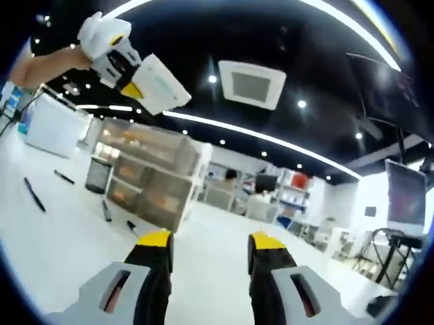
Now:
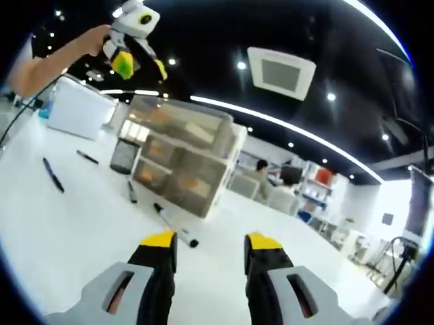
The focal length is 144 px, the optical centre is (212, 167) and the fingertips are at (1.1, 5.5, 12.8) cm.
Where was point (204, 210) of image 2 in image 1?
[174, 225]
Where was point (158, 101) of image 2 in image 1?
[126, 124]
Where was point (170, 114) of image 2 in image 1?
[137, 136]
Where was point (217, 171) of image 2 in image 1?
[183, 188]
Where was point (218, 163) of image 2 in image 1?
[184, 180]
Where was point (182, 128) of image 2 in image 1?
[148, 149]
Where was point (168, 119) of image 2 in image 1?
[136, 141]
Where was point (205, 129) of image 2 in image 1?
[168, 149]
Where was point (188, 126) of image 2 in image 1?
[154, 147]
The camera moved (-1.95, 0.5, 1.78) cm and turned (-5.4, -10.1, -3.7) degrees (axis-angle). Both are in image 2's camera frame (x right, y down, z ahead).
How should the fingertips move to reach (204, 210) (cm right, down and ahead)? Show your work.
In image 1: (174, 225)
Lens distortion: small
With the camera's turn undone = (174, 225) rotated by (5.4, 10.1, 3.7) degrees = (198, 207)
Disparity in x = 198 - 204 = -6 px, too small to triangulate
Depth by eye ≈ 31.0 cm
Right of the camera ≈ -1.8 cm
Down from the camera ≈ 9.5 cm
From the fingertips = (right, down, depth) - fingertips = (-1.8, 9.5, 31.0) - (1.1, 5.5, 12.8) = (-2.9, 4.0, 18.2) cm
Between the fingers? no
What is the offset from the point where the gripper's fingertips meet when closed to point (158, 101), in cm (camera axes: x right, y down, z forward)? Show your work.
In image 1: (126, 124)
Lens distortion: too large to triangulate
Depth by eye ≈ 23.0 cm
Right of the camera ≈ -9.9 cm
Down from the camera ≈ -12.2 cm
From the fingertips = (right, down, depth) - fingertips = (-9.9, -12.2, 23.0) - (1.1, 5.5, 12.8) = (-11.0, -17.7, 10.2) cm
Between the fingers? no
